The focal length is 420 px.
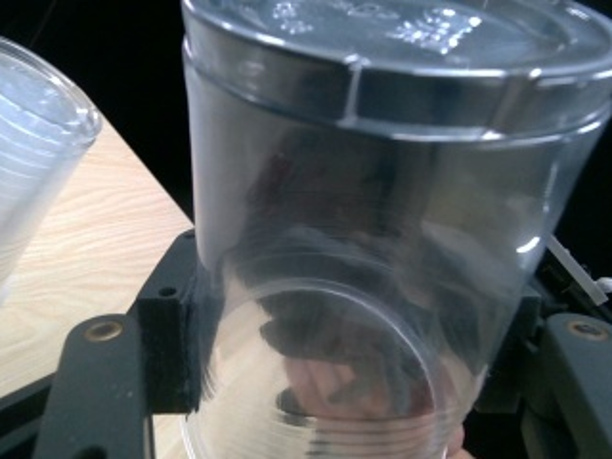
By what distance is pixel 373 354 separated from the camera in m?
0.07

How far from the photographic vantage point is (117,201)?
1.566 ft

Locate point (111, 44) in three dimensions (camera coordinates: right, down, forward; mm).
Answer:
(-591, -561, 1220)

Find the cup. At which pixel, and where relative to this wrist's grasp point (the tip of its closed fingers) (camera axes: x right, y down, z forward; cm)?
(371, 238), offset (0.7, -0.6, -5.5)

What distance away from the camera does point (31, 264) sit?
1.035ft

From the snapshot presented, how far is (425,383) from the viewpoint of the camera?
2.80 inches

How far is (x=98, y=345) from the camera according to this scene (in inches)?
2.47

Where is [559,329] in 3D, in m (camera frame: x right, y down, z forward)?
(0.041, 0.016, 0.069)

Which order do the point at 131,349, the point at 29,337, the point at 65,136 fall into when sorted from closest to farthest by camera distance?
the point at 131,349, the point at 65,136, the point at 29,337

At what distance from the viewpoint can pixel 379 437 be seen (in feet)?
0.24

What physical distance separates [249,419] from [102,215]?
1.375 feet

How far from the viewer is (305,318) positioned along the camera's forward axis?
0.215 feet

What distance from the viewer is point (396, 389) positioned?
0.07m

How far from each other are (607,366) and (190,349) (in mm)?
67

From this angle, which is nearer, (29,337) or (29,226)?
(29,226)

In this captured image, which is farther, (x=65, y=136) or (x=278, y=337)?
(x=65, y=136)

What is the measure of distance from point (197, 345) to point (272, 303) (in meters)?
0.02
